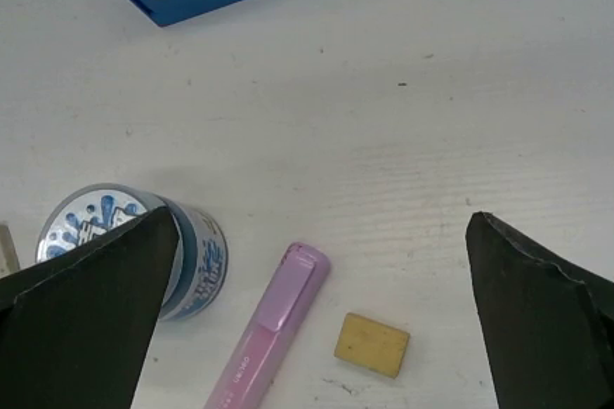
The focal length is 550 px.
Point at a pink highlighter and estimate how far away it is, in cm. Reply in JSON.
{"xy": [245, 381], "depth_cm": 27.9}
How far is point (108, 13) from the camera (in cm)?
35.2
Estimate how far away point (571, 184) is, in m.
0.28
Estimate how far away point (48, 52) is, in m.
0.35
